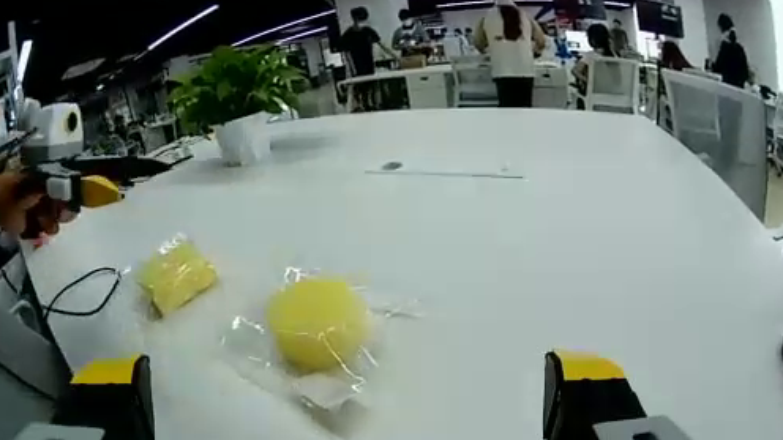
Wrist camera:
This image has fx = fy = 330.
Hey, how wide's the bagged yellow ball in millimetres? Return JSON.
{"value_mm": 78}
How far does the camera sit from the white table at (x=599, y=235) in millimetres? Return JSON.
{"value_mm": 311}
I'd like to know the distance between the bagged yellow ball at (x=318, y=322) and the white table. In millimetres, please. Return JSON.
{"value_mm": 332}
